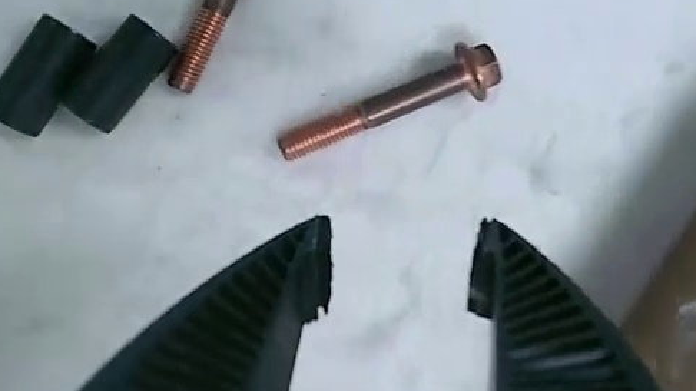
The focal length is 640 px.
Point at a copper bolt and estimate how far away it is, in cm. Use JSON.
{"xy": [474, 73], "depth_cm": 20.0}
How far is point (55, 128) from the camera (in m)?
0.201
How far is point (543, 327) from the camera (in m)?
0.098
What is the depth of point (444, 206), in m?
0.211
